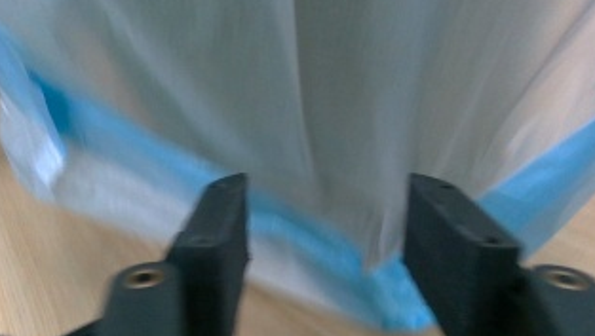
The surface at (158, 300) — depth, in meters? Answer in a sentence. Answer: The estimated depth of the surface at (158, 300) from the camera is 0.063 meters.
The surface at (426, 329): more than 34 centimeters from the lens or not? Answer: Nope.
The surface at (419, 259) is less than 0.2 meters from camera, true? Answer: Yep.
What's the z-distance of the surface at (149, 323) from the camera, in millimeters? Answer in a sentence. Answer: In this image, the depth of the surface at (149, 323) is roughly 59 millimeters.
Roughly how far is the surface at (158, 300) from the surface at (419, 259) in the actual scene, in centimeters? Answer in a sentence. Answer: The actual distance between the surface at (158, 300) and the surface at (419, 259) is close to 5.8 centimeters.
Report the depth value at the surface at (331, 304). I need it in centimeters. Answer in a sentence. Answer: In camera coordinates, the surface at (331, 304) has a depth of 15.8 centimeters.
